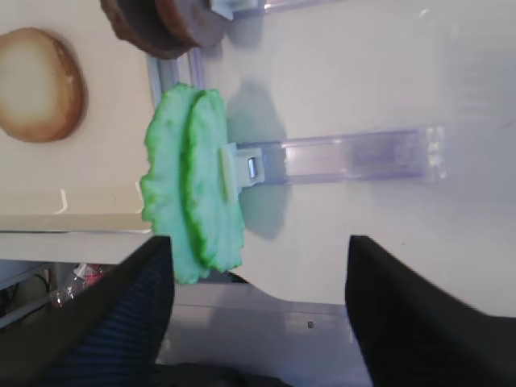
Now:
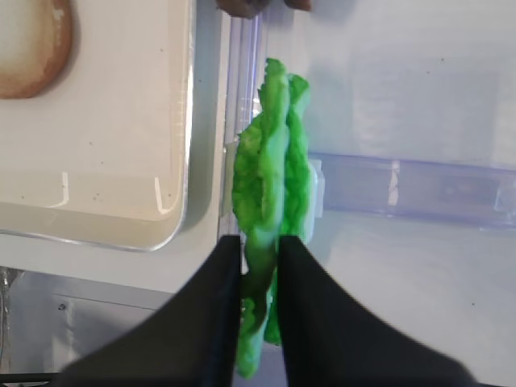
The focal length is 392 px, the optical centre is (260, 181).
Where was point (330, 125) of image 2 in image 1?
[263, 121]
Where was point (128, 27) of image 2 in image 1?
[117, 78]
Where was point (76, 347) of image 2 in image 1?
hidden
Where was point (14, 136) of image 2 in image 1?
[56, 168]
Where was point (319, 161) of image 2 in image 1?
[258, 149]
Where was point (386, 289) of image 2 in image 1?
[329, 241]
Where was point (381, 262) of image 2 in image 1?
[321, 220]
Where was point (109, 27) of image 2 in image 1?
[105, 81]
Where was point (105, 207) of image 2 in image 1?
[121, 209]
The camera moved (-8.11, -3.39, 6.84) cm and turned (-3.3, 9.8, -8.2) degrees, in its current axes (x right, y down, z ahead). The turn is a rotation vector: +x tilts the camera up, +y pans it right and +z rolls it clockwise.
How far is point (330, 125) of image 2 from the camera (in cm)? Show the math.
Same point in image 1: (263, 121)
Lens distortion: small
With the camera's turn undone = (263, 121) rotated by (3.3, -9.8, 8.2) degrees = (206, 93)
Parallax in x = 206 - 330 = -124 px
Pixels from centre = 206 - 260 = -54 px
Depth = (focal length * move right - pixels from centre * move ahead) / parallax = (392 * (-8.11) - (-54) * 6.84) / (-124) = (-3179.12 - (-369.36)) / (-124) = -2809.76 / (-124) = 22.7 cm
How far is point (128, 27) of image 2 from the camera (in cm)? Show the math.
Same point in image 1: (117, 78)
Lens distortion: small
With the camera's turn undone = (117, 78) rotated by (3.3, -9.8, 8.2) degrees = (52, 18)
Parallax in x = 52 - 128 = -76 px
Pixels from centre = 52 - 260 = -208 px
Depth = (focal length * move right - pixels from centre * move ahead) / parallax = (392 * (-8.11) - (-208) * 6.84) / (-76) = (-3179.12 - (-1422.72)) / (-76) = -1756.4 / (-76) = 23.1 cm
